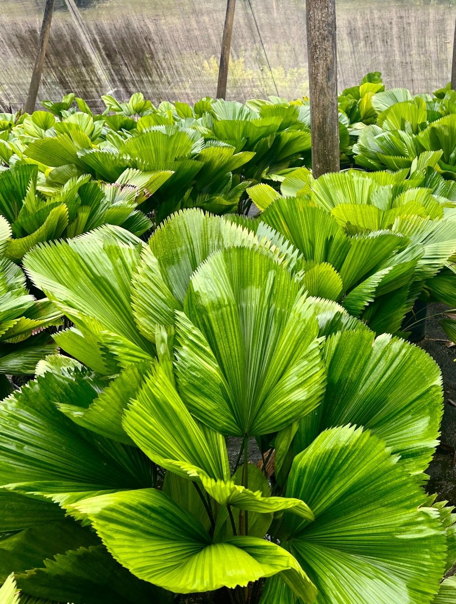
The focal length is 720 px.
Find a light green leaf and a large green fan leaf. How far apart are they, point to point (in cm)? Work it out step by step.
Light green leaf: at (184, 545), depth ≈ 125.3 cm
Large green fan leaf: at (246, 346), depth ≈ 141.3 cm
Difference across the image ≈ 35.6 cm
Depth difference = 141.3 - 125.3 = 16.0 cm
Straight-line distance = √(difference across the image² + depth difference²) = √(35.6² + 16.0²) = 39.0 cm
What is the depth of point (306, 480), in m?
1.337
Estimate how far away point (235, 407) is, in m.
1.371
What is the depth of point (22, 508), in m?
1.348
